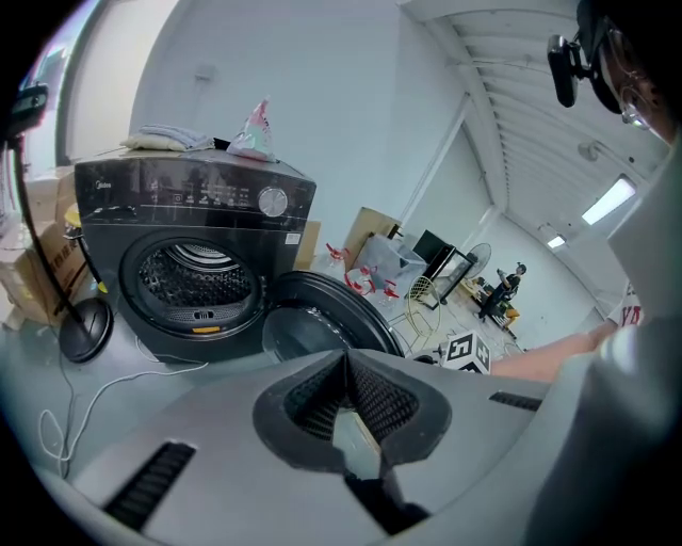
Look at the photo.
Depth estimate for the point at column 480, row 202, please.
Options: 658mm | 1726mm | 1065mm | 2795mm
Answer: 2795mm
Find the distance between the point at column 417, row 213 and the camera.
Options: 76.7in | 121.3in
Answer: 76.7in
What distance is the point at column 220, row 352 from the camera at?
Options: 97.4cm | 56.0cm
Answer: 56.0cm
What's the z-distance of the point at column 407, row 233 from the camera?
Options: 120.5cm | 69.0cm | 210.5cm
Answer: 210.5cm
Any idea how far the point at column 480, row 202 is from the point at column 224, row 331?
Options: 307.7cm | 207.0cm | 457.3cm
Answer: 457.3cm
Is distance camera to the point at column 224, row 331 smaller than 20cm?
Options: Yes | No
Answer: No
